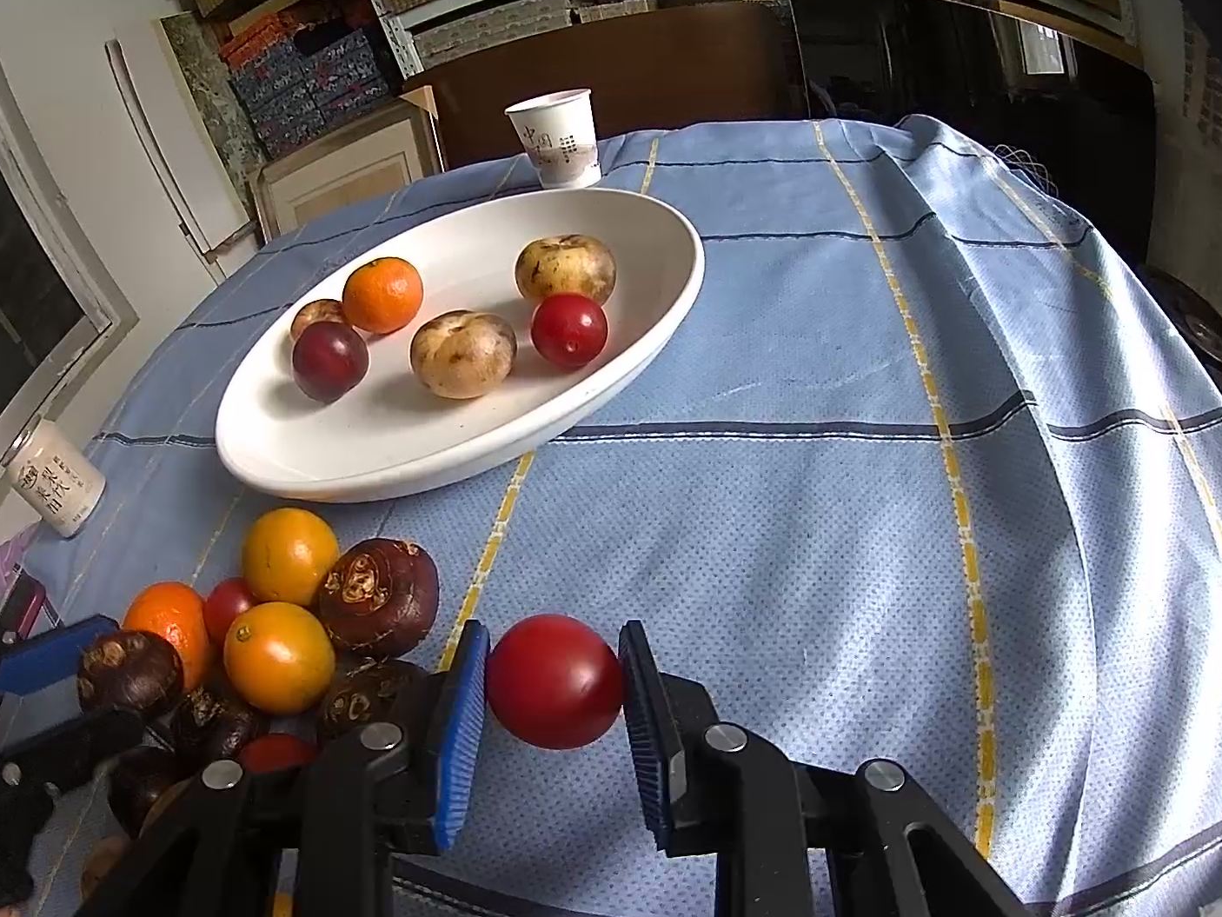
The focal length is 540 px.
Prompt: As a diptych made by cutting this image in two, which panel shows the part of the white plate at (389, 440), right or left?
Response: left

Prompt: If the camera's near clipping plane were pushed steadily outward, which of the fruit at (554, 683) or the white paper cup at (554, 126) would get clipped first?
Response: the fruit

Prompt: With +z pointing forward from the camera, does the fruit at (554, 683) have the lesser z coordinate compared with the white paper cup?
Response: yes

